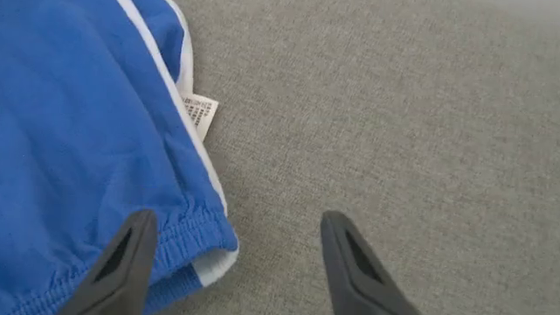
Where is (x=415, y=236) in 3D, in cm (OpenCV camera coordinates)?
(6.5, 3.8, 21.3)

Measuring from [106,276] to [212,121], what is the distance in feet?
0.49

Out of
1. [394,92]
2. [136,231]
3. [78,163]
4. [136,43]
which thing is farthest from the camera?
[394,92]

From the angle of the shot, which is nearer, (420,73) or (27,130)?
(27,130)

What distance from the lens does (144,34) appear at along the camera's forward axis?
0.710 ft

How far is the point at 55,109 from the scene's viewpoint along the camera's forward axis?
0.19 m

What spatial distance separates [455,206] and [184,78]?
0.16 metres

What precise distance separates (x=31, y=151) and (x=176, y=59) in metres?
0.09

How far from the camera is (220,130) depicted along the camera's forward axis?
0.738 feet

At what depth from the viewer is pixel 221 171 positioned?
0.700 feet

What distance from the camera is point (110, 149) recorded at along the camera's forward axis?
0.605 ft

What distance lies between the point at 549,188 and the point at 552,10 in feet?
0.88

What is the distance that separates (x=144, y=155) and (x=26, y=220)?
0.05 metres

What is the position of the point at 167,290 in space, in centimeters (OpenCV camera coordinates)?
(-4.7, 5.5, 17.3)

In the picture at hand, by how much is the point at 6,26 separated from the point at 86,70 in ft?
0.18

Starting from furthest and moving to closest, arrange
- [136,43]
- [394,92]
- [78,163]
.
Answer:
[394,92]
[136,43]
[78,163]

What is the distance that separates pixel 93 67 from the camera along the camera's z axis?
0.641ft

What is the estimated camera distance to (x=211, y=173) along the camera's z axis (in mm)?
193

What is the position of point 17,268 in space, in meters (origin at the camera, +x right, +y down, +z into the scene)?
(-0.103, 0.043, 0.158)

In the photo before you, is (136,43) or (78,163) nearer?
(78,163)

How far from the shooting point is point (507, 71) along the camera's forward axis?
0.925 ft

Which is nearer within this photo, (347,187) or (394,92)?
(347,187)

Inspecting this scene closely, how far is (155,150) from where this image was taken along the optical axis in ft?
0.60
